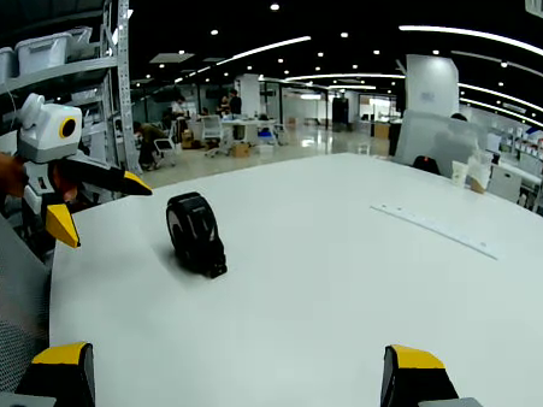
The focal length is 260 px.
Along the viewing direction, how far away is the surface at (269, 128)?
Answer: 4.88 metres
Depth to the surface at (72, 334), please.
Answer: 0.17 metres
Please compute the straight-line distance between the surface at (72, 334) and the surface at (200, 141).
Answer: 4.94 metres
